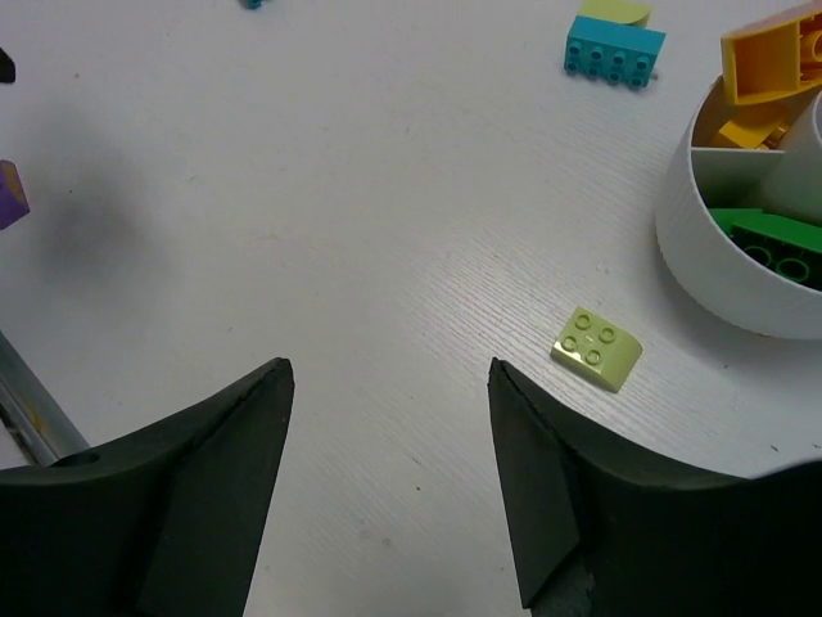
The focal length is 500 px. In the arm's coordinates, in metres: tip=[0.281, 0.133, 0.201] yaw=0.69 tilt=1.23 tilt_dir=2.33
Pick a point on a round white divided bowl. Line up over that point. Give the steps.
Round white divided bowl: at (746, 295)
Spot straight below the gripper: (456, 436)
Gap right in the picture ≈ 0.156 m
Gap up in the picture ≈ 0.060 m
Picture right, in the arm's axes = (cos(yaw), sin(yaw)) = (cos(0.69), sin(0.69)) = (0.771, 0.637)
Picture up, in the arm's axes = (-sin(yaw), cos(yaw)) = (-0.637, 0.771)
Move = gap right × picture right + gap up × picture up = 0.156 × (0.771, 0.637) + 0.060 × (-0.637, 0.771) = (0.082, 0.146) m
Goal = tip + move = (0.281, 0.133) + (0.082, 0.146) = (0.363, 0.279) m
Distance to move = √(0.082² + 0.146²) = 0.167 m
Lined up already (within 0.02 m)? 0.167 ≥ 0.02, so no
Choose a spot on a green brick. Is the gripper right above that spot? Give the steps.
Green brick: at (592, 347)
Spot straight below the gripper: (456, 436)
Gap right in the picture ≈ 0.086 m
Gap up in the picture ≈ 0.049 m
Picture right, in the arm's axes = (cos(yaw), sin(yaw)) = (cos(0.69), sin(0.69)) = (0.771, 0.637)
Picture up, in the arm's axes = (-sin(yaw), cos(yaw)) = (-0.637, 0.771)
Move = gap right × picture right + gap up × picture up = 0.086 × (0.771, 0.637) + 0.049 × (-0.637, 0.771) = (0.035, 0.093) m
Goal = tip + move = (0.281, 0.133) + (0.035, 0.093) = (0.316, 0.226) m
Distance to move = √(0.035² + 0.093²) = 0.099 m
Lined up (within 0.02 m)? 0.099 ≥ 0.02, so no
